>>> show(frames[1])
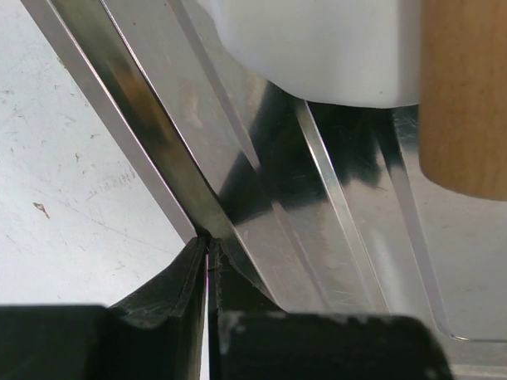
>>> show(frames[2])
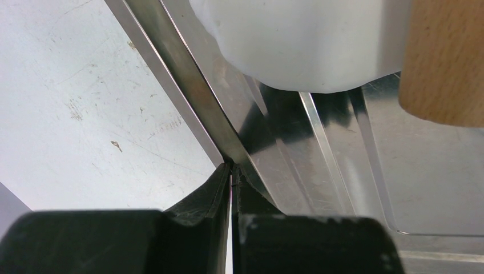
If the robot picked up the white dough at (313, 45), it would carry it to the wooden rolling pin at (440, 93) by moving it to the right in the frame.
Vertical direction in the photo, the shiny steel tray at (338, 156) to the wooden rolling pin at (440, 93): up.
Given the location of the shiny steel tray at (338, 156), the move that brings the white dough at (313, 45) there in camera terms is 1.0 inches to the right, 1.7 inches down and 1.6 inches forward.
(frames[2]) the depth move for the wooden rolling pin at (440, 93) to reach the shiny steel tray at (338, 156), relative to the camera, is farther
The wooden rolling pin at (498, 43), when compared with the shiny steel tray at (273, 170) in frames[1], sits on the right.
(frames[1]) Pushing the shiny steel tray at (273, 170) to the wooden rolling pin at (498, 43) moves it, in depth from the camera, closer
